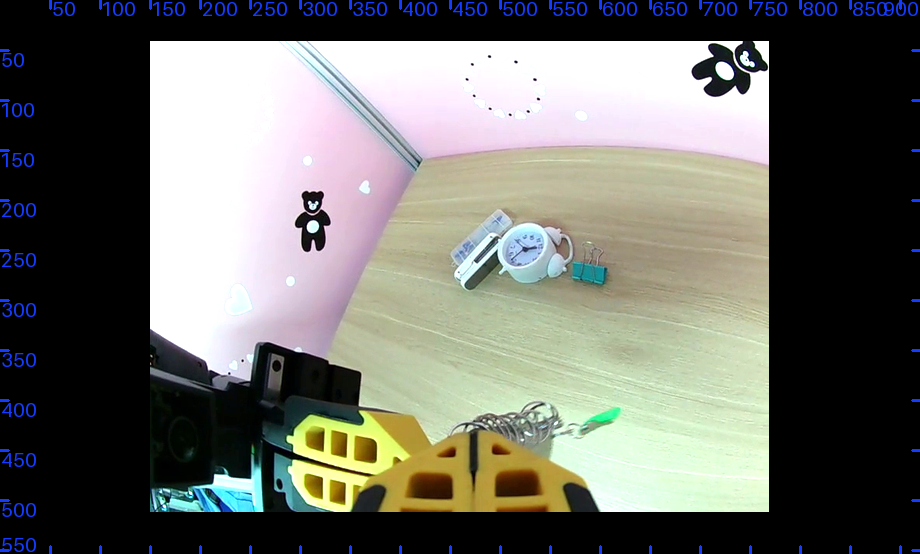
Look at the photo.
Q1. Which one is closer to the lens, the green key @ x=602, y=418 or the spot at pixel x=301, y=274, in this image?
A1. green key @ x=602, y=418

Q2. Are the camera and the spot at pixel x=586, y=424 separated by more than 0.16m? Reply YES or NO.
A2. YES

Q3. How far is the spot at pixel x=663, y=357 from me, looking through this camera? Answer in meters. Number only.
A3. 0.352

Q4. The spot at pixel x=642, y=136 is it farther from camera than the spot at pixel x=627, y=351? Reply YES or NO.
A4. YES

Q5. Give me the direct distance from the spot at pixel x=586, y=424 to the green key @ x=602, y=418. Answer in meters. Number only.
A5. 0.023

